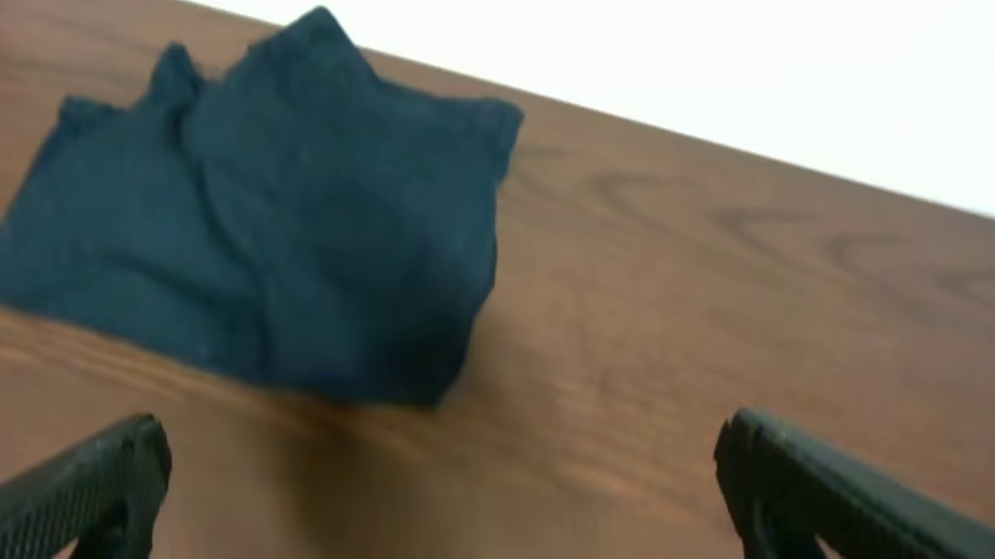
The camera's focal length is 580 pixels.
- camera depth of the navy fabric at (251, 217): 34.5cm
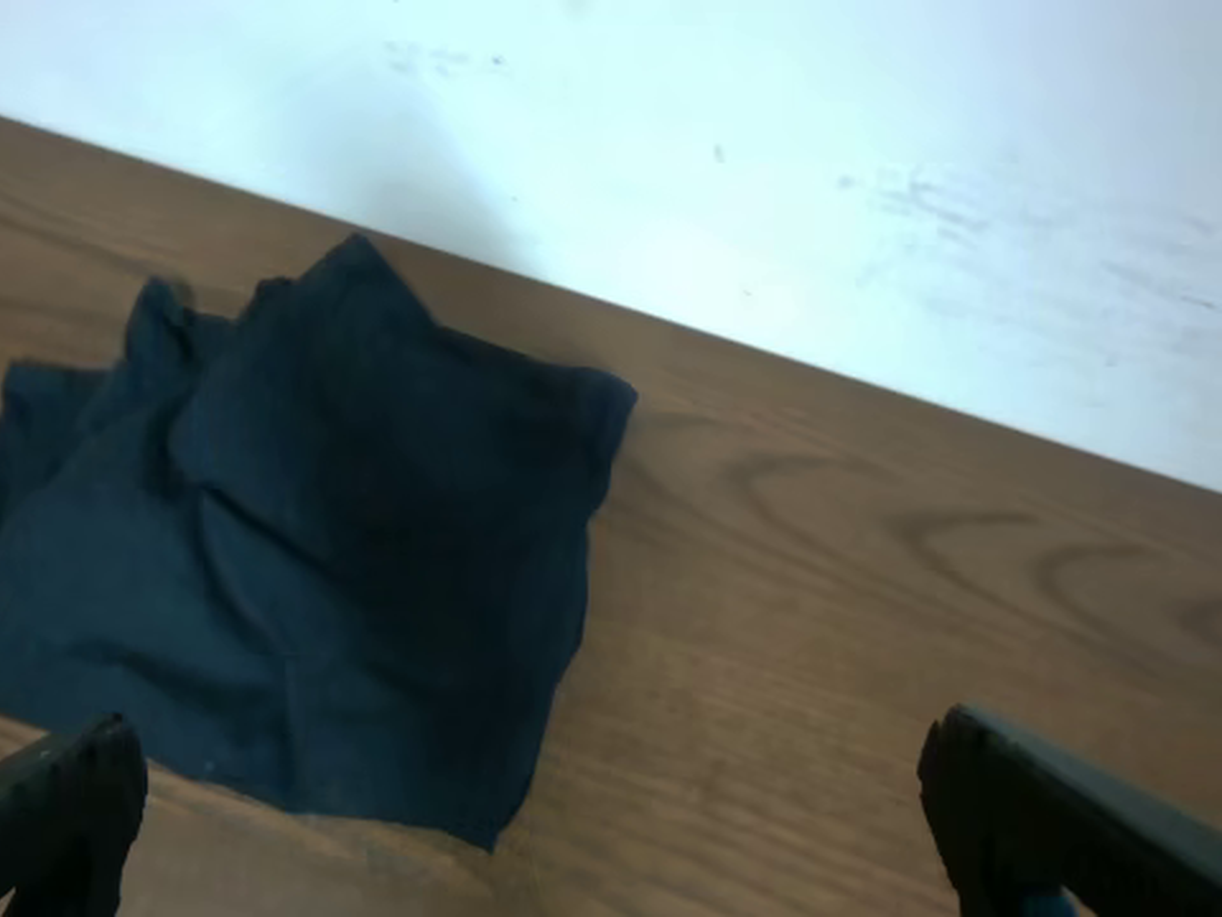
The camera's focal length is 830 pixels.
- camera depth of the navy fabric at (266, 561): 37.9cm
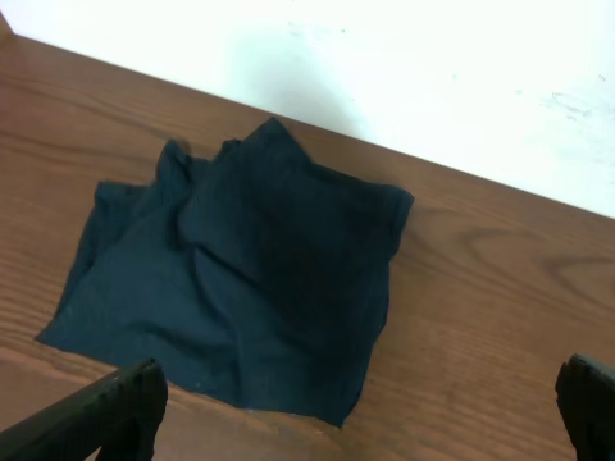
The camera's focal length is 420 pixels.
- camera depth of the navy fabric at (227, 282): 37.9cm
